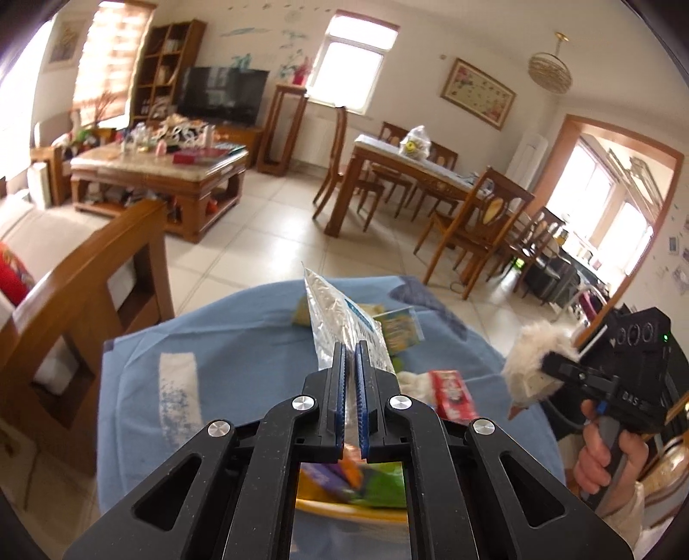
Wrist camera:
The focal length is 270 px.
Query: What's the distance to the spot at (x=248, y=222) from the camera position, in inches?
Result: 74 in, roughly.
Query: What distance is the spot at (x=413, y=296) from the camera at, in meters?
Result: That's 0.46 m.
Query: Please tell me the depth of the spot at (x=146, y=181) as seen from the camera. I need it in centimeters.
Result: It's about 121 cm away.
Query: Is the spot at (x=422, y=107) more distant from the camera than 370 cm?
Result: nope
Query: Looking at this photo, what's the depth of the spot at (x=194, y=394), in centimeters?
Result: I'd say 22 cm.
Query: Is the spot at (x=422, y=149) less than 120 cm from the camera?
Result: nope
